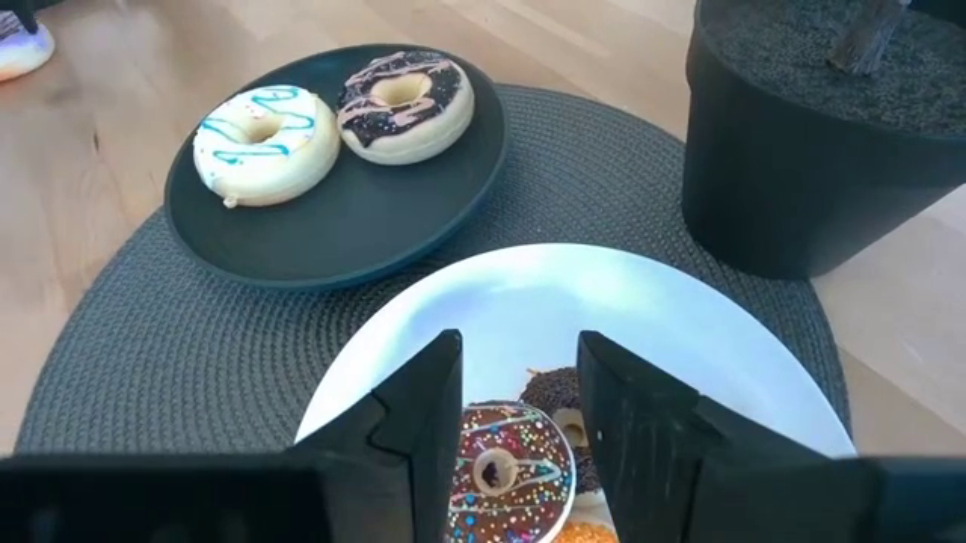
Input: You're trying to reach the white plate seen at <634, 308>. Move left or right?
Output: right
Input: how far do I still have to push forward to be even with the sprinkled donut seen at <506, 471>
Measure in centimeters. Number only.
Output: 2.7
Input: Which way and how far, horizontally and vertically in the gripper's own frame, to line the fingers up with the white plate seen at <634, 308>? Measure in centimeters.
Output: 5.8 right, 3.8 down
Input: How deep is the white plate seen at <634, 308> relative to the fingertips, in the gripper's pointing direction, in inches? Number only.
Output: 4.1
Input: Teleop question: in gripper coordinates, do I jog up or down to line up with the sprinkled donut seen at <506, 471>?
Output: down
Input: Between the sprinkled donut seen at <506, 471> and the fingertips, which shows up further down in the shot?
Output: the sprinkled donut seen at <506, 471>
